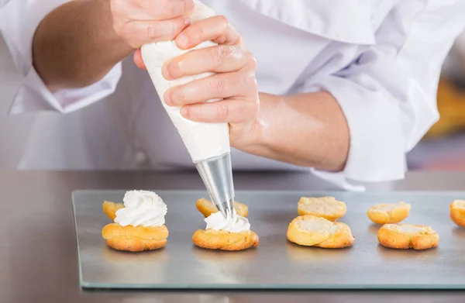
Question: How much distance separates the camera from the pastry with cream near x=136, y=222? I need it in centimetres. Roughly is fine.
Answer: Around 89 centimetres.

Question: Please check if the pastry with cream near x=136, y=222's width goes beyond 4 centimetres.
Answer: Yep.

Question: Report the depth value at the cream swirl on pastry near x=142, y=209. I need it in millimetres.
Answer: Around 898 millimetres.

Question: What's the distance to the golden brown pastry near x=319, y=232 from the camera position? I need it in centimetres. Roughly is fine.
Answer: Around 89 centimetres.

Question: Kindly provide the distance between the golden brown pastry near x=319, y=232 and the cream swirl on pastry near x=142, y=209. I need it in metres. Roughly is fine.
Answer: Around 0.15 metres.

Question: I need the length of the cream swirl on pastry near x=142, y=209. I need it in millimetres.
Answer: Around 42 millimetres.

